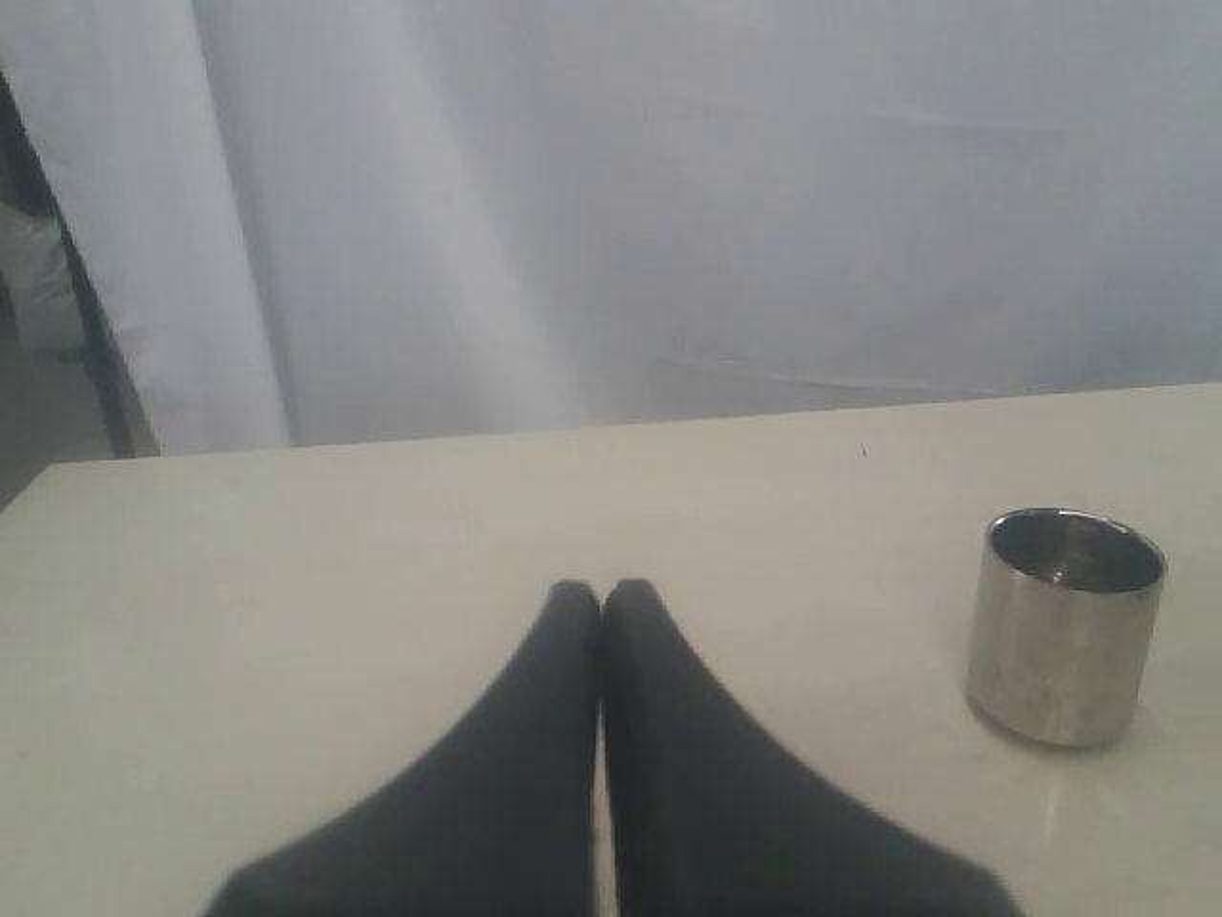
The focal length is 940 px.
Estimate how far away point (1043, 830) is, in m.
0.394
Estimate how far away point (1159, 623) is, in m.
0.518
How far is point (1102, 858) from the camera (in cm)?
37.8
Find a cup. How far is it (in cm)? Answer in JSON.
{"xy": [1062, 625], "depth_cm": 40.0}
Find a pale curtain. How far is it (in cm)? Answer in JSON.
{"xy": [669, 191], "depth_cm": 84.4}
